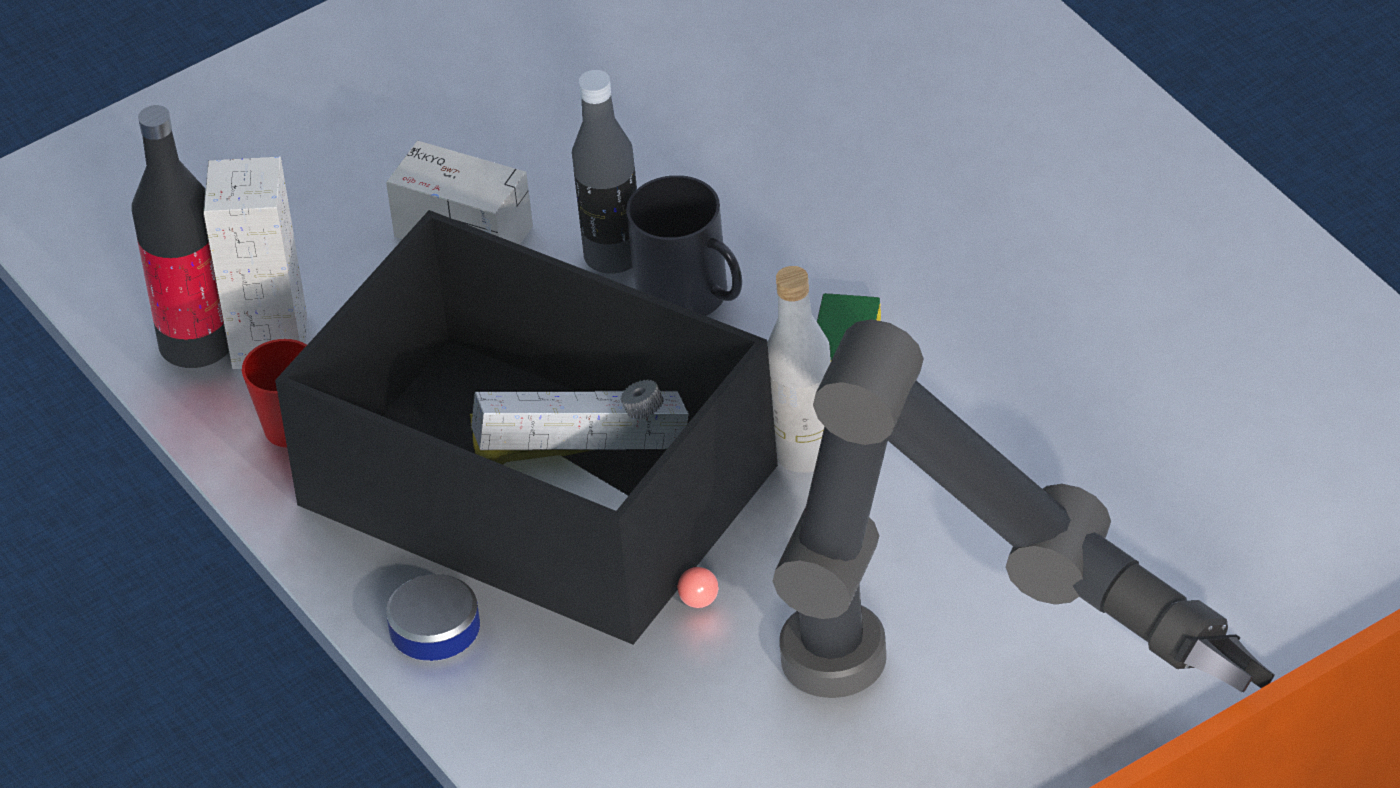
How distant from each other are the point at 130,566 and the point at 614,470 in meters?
1.180

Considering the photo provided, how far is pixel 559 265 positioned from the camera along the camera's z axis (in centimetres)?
517.5

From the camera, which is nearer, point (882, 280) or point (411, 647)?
point (411, 647)

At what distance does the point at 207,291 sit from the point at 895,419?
2.888ft

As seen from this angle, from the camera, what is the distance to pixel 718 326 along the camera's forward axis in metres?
5.102

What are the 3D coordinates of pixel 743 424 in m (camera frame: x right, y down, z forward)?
(0.041, 0.029, 5.105)

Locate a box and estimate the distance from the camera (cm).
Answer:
(572, 421), 511.4 cm

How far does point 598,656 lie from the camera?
16.570 ft

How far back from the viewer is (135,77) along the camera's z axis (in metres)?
6.830

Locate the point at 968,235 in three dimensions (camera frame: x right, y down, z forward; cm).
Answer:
(26.6, -15.7, 541.0)

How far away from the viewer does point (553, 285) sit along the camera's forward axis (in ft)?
17.055

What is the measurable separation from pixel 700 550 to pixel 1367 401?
65.9 cm

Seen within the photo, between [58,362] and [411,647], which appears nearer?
[411,647]

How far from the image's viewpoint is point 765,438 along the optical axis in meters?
5.160

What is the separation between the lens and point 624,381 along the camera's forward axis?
5238 mm

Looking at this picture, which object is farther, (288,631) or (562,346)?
(288,631)

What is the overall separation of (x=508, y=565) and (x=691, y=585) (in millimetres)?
173

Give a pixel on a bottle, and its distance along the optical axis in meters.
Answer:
(603, 178), 5.315 meters

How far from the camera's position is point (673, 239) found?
17.298ft
